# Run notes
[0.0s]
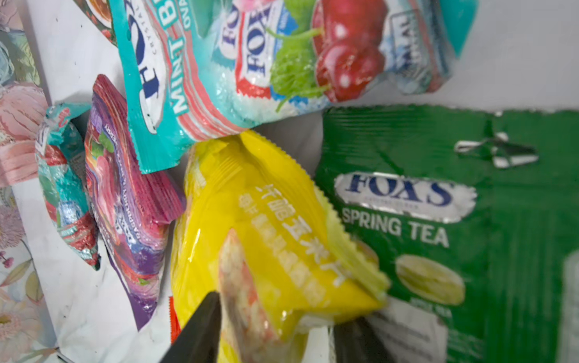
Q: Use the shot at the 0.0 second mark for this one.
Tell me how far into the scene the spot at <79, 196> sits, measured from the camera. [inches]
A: 9.1 inches
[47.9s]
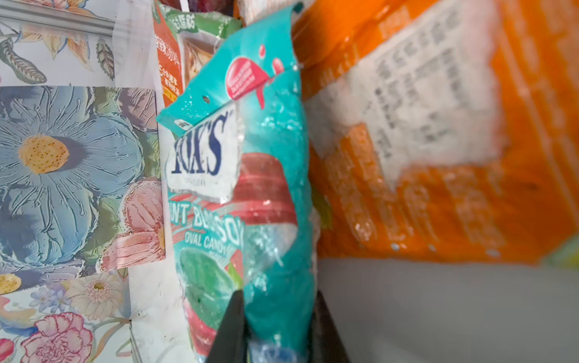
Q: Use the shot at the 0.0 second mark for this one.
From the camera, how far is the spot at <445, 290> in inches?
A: 3.3 inches
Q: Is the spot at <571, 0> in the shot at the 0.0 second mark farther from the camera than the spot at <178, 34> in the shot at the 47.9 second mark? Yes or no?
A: no
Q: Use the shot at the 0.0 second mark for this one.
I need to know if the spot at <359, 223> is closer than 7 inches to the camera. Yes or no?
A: yes
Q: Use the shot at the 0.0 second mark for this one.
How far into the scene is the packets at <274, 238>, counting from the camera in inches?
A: 3.4 inches
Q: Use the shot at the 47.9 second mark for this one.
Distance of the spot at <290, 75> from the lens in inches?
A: 2.7 inches
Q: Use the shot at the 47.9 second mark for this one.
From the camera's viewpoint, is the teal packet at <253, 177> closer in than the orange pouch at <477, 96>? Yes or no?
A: no
